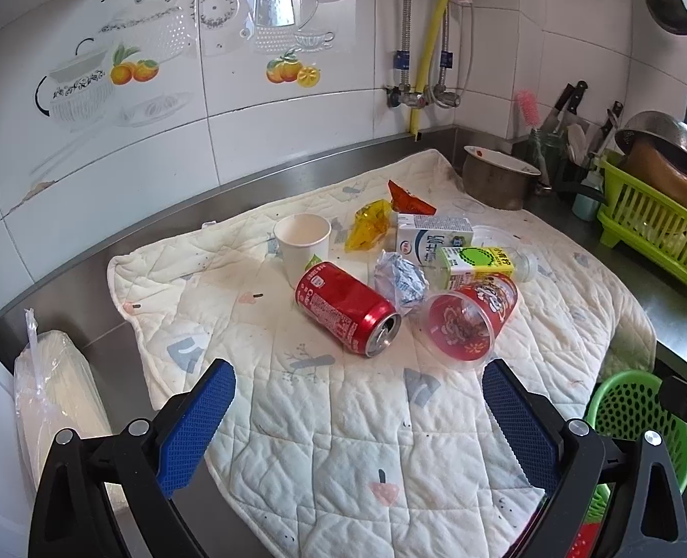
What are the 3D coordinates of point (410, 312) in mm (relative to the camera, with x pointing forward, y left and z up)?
(362, -80, -40)

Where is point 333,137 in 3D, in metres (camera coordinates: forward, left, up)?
(0.521, 0.021, 0.258)

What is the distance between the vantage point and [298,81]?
1.363ft

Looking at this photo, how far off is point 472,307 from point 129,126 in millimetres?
450

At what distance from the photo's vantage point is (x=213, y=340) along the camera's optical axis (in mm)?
343

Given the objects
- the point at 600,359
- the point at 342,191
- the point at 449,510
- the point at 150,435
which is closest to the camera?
the point at 150,435

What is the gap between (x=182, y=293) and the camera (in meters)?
0.40

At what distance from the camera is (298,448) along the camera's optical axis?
249mm

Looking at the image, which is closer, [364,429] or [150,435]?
[150,435]

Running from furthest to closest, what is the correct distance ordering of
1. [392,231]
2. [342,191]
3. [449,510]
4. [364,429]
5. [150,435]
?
[342,191] > [392,231] > [364,429] > [449,510] > [150,435]

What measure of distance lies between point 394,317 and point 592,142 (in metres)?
0.85

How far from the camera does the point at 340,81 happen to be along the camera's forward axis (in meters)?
0.46

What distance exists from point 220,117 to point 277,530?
485 millimetres

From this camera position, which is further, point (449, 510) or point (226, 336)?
point (226, 336)

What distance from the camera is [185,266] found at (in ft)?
1.29

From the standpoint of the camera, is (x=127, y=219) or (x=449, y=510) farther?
(x=127, y=219)

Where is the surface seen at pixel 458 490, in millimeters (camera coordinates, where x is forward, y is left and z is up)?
(208, -97, -184)

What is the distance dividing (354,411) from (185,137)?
1.306ft

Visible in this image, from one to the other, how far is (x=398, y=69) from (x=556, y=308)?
52.1 centimetres

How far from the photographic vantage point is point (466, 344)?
12.21 inches

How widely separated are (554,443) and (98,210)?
1.550ft

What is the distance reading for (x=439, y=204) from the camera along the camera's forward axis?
59.5cm

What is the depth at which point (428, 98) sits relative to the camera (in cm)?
60.8
